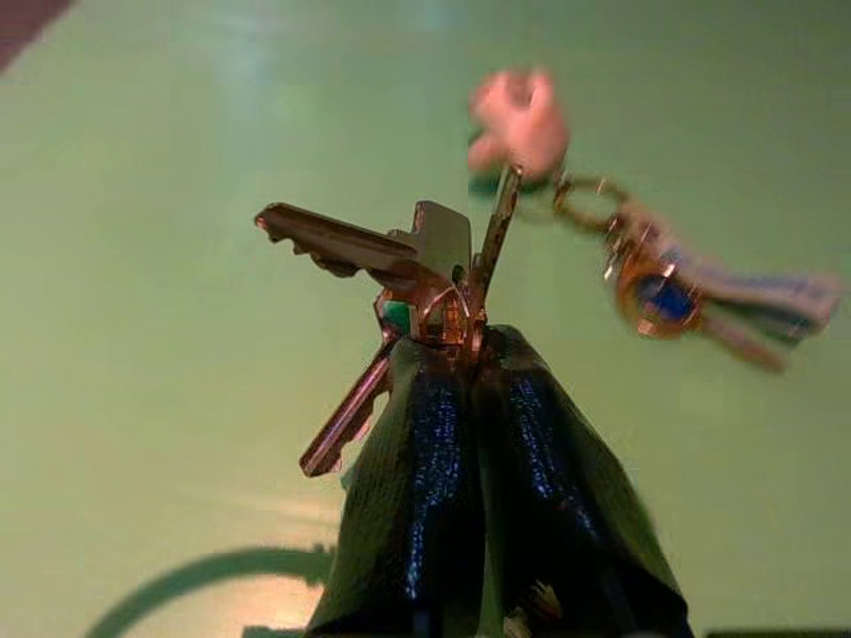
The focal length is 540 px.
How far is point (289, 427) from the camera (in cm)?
13.4
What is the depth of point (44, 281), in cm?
15.4
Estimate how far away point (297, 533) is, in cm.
12.1
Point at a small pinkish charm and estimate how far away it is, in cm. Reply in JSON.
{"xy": [515, 109], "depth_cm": 17.3}
